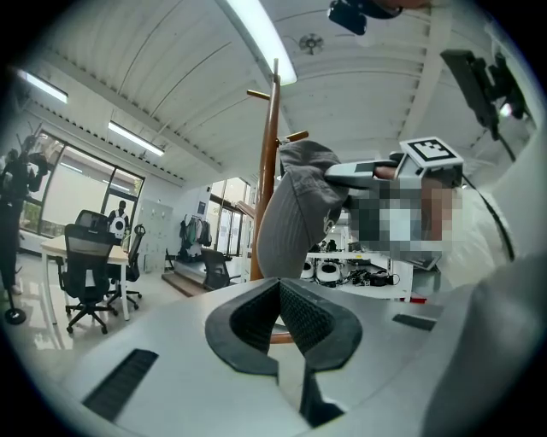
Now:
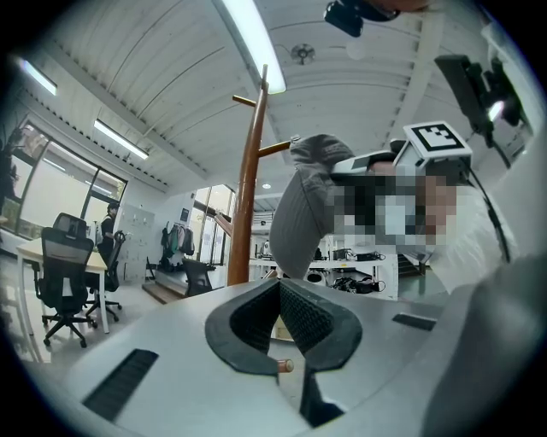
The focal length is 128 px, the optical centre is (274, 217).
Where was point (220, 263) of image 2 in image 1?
[237, 254]
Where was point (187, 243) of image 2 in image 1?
[205, 235]
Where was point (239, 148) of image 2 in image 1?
[253, 141]
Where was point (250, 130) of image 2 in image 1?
[267, 122]
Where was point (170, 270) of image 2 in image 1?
[189, 260]
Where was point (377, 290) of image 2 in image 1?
[391, 283]
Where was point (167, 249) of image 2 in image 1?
[185, 241]
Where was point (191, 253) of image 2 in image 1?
[208, 244]
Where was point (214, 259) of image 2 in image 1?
[231, 250]
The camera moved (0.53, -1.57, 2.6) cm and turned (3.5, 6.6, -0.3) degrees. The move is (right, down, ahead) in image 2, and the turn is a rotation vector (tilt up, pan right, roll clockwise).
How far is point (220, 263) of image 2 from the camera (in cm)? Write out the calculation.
In image 1: (237, 254)
Lens distortion: small
With the camera's turn undone = (237, 254) rotated by (-3.5, -6.6, 0.3) degrees = (219, 264)
Disparity in x = 219 - 220 = -1 px, too small to triangulate
Estimated depth ≈ 467.5 cm
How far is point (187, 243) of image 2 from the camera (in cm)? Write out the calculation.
In image 1: (205, 235)
Lens distortion: too large to triangulate
Estimated depth ≈ 370.4 cm
